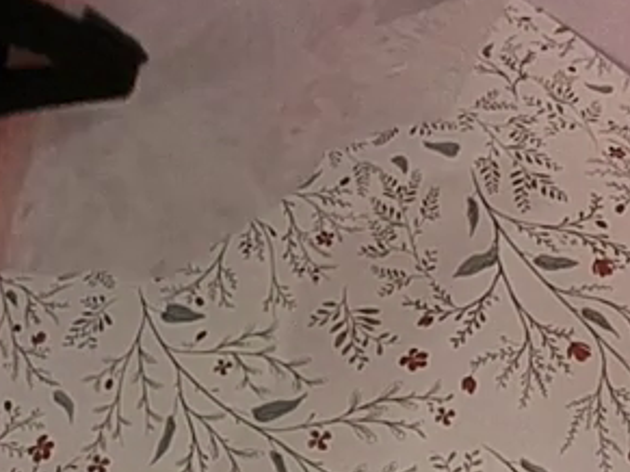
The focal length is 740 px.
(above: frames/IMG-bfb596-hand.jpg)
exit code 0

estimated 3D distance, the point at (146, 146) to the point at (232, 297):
28.0 centimetres
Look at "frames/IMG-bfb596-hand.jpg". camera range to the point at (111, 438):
44.7 centimetres
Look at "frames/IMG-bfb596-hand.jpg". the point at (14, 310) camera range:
54.4 centimetres
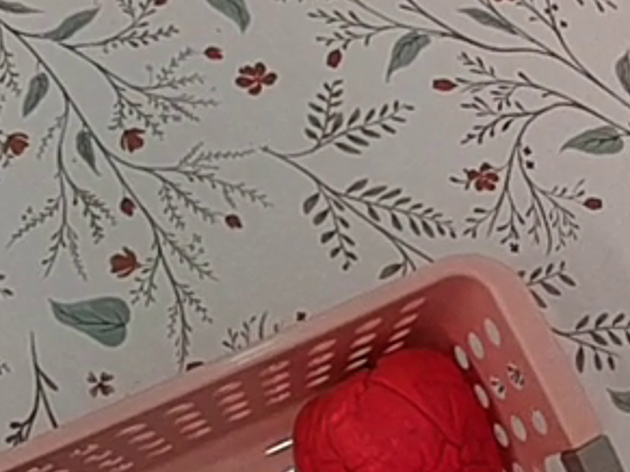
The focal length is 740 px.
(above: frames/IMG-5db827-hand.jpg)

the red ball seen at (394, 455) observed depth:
20.6 centimetres
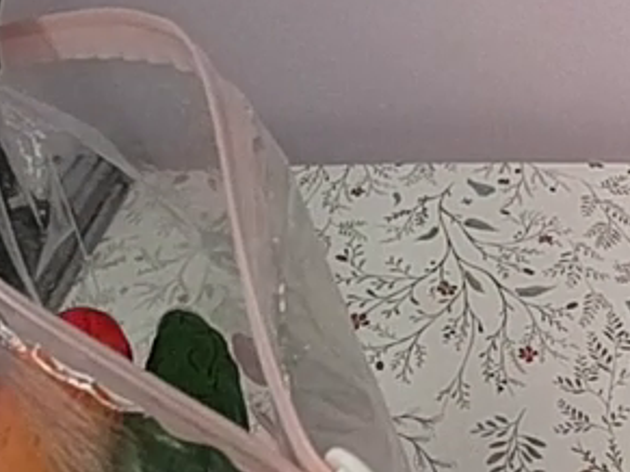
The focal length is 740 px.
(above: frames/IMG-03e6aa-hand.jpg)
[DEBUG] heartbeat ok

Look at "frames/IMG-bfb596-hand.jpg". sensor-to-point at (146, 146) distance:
24.8 centimetres
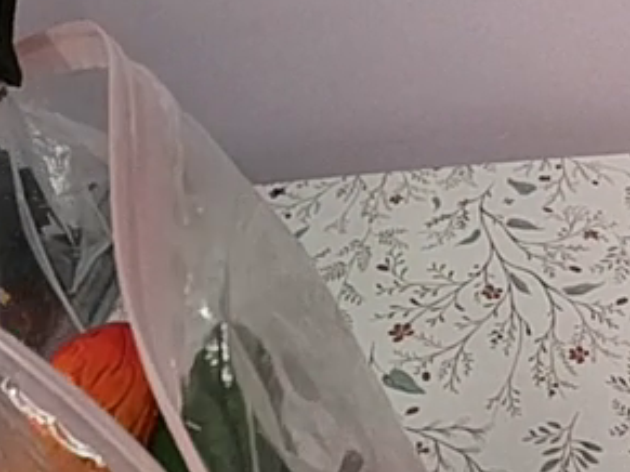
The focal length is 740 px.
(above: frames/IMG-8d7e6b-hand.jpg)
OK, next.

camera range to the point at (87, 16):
71.0 centimetres
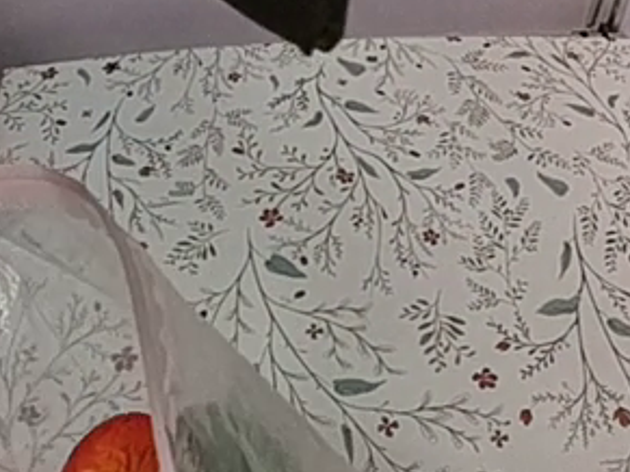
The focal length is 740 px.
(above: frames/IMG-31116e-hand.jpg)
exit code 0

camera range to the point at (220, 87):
68.0 centimetres
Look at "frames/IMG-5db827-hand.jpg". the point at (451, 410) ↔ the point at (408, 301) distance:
3.6 centimetres
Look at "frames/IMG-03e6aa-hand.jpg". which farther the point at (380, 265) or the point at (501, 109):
the point at (501, 109)
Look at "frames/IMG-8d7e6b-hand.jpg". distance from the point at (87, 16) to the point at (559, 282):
52.0 centimetres
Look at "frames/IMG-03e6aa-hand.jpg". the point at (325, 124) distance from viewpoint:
76.7 centimetres
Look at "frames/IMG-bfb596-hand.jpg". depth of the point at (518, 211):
53.6 centimetres
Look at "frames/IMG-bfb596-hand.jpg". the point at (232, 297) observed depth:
51.8 centimetres
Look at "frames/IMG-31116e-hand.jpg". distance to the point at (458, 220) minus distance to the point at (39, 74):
-10.1 centimetres
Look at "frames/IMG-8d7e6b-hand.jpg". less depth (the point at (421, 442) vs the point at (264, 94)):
the point at (421, 442)
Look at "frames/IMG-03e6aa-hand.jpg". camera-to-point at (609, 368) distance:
47.0 centimetres
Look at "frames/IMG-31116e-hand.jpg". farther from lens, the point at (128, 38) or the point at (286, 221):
the point at (128, 38)
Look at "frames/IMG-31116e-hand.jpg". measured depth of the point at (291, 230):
57.4 centimetres
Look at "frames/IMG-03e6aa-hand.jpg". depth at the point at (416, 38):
70.4 centimetres
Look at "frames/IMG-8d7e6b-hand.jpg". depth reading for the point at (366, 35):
69.4 centimetres
